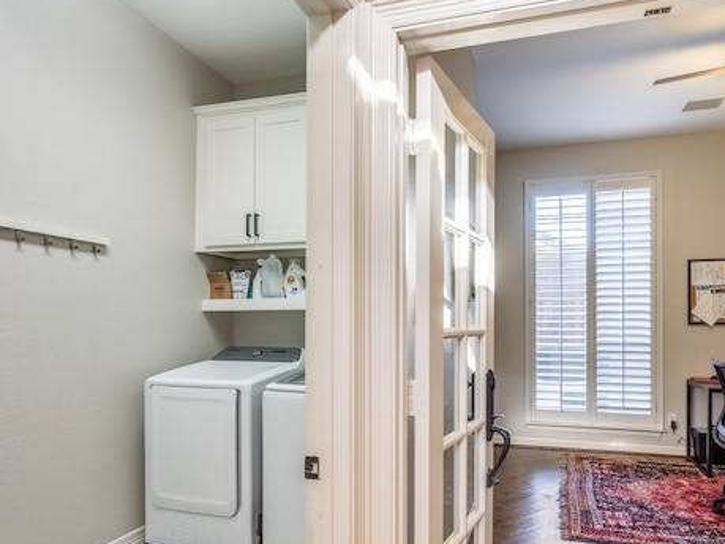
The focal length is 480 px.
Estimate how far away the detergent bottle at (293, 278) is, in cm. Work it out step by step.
Endpoints: (294, 259), (293, 296)
Physical size ≈ 22.5 cm
Size in pixels = √((294 - 293)² + (296 - 259)²) = 37 px
Depth = focal length · physical size / size in pixels = 480 · 22.5 / 37 = 291.9 cm
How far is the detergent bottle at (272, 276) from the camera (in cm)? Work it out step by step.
Endpoints: (269, 254), (271, 297)
Physical size ≈ 26.7 cm
Size in pixels = √((271 - 269)² + (297 - 254)²) = 43 px
Depth = focal length · physical size / size in pixels = 480 · 26.7 / 43 = 298.0 cm
